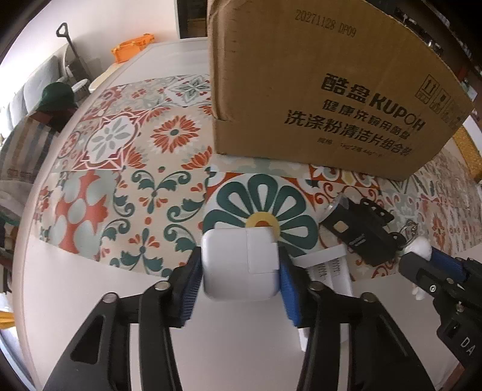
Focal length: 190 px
Which direction, right or left, gets the cardboard box @ (x=332, y=83) over to the white charger cube @ (x=240, y=258)?
a) left b) right
Answer: a) left
Does the white charger cube @ (x=240, y=258) span more than 0.07 metres in width?
a) Yes b) No
Answer: b) No
To reach the cardboard box @ (x=332, y=83), which vertical direction in the picture must the white charger cube @ (x=240, y=258) travel?
a) up b) down
Answer: a) up
